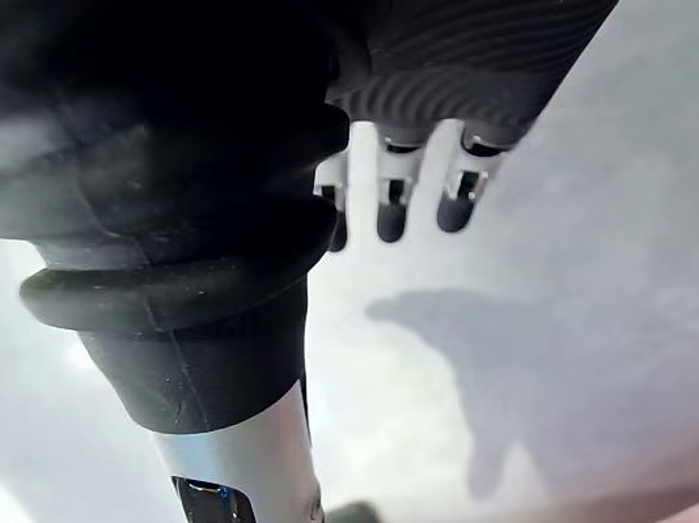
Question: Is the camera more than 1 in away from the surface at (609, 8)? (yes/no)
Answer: Yes

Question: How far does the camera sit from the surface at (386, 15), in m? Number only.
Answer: 0.064

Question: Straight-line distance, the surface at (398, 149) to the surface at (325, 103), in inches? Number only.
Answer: 3.6

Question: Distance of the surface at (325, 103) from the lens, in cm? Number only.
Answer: 6.3

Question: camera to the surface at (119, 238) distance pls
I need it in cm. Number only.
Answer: 5.3

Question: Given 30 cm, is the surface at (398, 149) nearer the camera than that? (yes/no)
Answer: Yes

